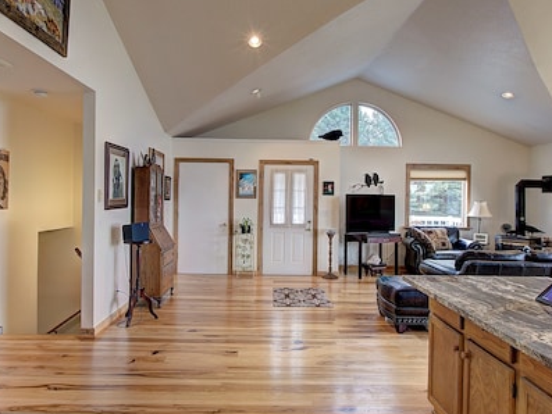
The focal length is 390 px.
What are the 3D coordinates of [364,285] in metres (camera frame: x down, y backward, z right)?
(1.28, -6.35, 1.44)

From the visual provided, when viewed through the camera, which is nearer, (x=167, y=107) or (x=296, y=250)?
(x=167, y=107)

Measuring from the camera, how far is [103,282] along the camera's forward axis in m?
4.03

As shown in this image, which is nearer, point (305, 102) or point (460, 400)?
point (460, 400)

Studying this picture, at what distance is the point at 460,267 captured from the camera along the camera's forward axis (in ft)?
14.3

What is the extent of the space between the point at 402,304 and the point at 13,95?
4570 millimetres

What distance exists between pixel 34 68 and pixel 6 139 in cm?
139

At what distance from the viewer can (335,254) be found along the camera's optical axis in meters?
7.46

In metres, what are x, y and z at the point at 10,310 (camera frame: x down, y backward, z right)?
(1.10, -4.10, -2.83)

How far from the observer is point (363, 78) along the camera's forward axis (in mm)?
7753

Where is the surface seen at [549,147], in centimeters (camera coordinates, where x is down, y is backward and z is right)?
(-114, -758, 527)

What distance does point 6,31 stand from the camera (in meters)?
2.43

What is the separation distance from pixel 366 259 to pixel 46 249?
556 cm

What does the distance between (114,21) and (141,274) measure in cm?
291

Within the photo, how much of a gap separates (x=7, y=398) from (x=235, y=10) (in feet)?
12.5

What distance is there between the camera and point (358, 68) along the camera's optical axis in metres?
6.96

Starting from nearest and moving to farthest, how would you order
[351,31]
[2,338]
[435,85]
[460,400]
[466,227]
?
[460,400] → [2,338] → [351,31] → [435,85] → [466,227]

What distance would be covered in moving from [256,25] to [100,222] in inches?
103

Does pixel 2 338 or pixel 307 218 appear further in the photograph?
pixel 307 218

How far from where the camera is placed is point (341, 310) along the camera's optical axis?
4.90 m

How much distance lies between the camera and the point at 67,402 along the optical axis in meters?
2.62

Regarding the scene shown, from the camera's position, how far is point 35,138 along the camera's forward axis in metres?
4.52

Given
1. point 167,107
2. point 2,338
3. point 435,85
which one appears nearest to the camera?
point 2,338
